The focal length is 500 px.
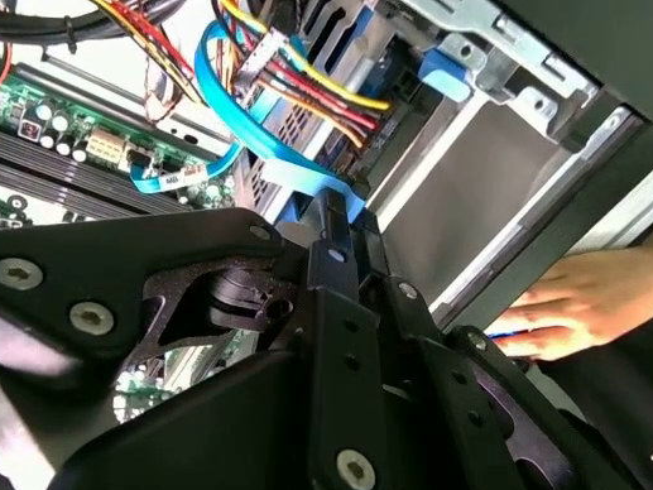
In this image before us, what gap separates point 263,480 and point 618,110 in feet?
0.554

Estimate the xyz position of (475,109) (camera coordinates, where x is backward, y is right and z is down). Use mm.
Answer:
(-176, 51, -47)

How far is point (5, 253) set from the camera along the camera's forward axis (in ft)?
0.231

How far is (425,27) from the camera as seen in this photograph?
158 mm

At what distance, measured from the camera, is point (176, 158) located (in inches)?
12.24

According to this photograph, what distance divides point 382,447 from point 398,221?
0.236 metres

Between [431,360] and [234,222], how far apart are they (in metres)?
0.051

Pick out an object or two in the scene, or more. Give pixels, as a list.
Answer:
- light-blue cable (241, 123)

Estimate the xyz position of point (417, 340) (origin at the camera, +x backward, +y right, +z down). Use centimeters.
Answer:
(-10.6, 1.9, 2.0)

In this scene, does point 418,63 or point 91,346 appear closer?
point 91,346

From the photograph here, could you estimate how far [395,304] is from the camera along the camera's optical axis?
0.400 ft

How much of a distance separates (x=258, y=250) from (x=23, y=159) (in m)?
0.247

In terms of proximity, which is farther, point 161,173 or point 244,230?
point 161,173

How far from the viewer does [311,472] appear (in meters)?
0.061

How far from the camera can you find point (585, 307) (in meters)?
0.431

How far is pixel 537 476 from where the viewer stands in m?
0.100

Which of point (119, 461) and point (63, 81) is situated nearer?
point (119, 461)

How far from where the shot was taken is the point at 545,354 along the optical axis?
0.448m
